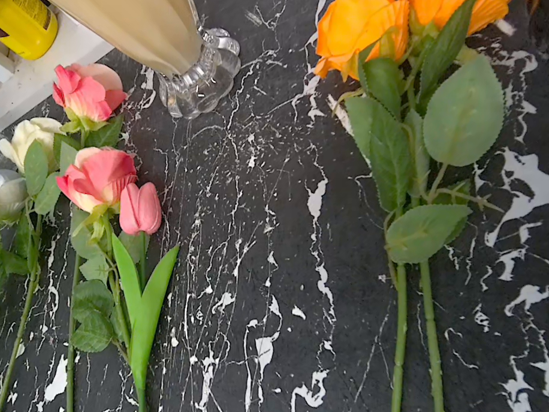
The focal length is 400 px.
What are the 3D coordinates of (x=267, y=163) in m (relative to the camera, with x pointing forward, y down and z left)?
(0.341, -0.032, 0.009)

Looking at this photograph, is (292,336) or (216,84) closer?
(292,336)

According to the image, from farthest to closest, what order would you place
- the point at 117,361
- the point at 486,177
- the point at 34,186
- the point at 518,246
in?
the point at 34,186, the point at 117,361, the point at 486,177, the point at 518,246

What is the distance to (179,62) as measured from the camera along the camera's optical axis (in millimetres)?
357

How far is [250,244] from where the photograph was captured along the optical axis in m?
0.320

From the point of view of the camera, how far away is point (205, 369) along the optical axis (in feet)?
0.981

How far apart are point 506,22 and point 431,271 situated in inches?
6.54

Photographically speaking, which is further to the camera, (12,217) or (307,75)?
(12,217)

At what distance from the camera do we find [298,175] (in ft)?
1.061

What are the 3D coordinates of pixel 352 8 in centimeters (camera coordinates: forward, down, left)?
(28.8, -12.4, -4.9)

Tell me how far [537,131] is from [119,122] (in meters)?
0.378

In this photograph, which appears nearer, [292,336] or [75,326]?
[292,336]

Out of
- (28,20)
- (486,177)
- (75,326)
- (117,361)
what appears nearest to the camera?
(486,177)

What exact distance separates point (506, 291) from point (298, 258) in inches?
4.93

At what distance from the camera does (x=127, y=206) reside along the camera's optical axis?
1.120 feet

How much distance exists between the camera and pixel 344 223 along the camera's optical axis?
294mm

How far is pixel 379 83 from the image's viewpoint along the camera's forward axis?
0.270 meters

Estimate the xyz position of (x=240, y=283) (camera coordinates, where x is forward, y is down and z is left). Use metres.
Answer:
(0.313, 0.057, 0.030)

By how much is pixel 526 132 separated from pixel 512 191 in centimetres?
3.6

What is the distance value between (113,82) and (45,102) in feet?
0.533

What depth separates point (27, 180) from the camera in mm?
442

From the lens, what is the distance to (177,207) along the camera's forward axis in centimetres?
36.7

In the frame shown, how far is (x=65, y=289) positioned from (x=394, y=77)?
1.173 ft
